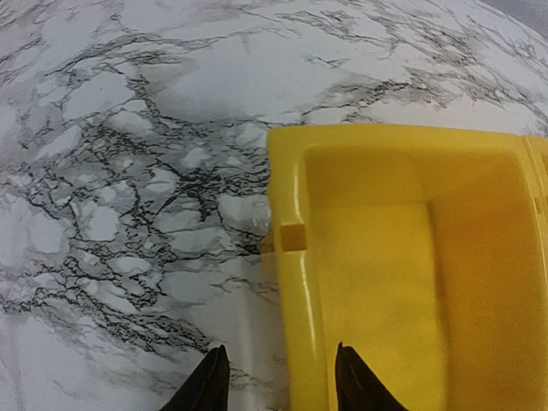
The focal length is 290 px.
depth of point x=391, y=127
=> 89 mm
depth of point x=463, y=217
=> 138 mm
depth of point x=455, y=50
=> 223 mm
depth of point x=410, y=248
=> 159 mm
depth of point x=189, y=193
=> 158 mm
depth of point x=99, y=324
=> 133 mm
